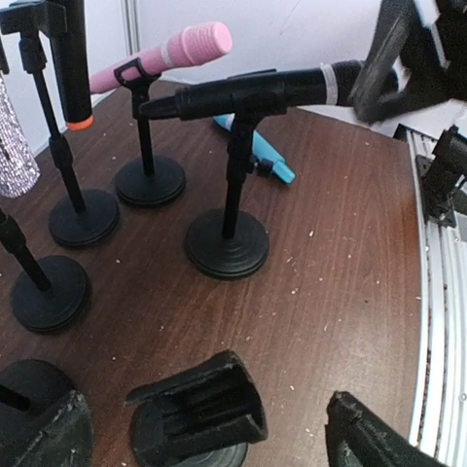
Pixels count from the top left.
Straight-line range from the fingertips to the black microphone at pixel (263,92): 242mm.
Counting only the direction the gripper points, the black stand at pixel (151,182) is ahead of the jaw tips by 421mm.
The lateral shift required before the jaws line up with the black stand at pixel (151,182) is 89mm to the left.
